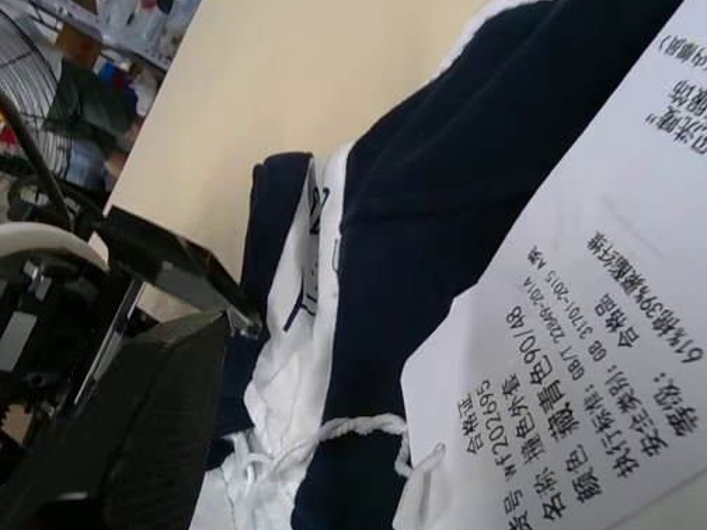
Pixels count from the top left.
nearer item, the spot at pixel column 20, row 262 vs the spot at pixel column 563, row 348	the spot at pixel column 563, row 348
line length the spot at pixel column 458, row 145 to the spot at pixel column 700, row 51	5.3 cm
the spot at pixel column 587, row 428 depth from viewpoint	8.2 cm
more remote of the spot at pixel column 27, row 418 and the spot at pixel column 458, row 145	the spot at pixel column 27, row 418
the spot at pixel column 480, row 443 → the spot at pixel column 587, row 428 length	2.0 cm
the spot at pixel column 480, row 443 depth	9.6 cm
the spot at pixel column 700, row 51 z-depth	9.1 cm
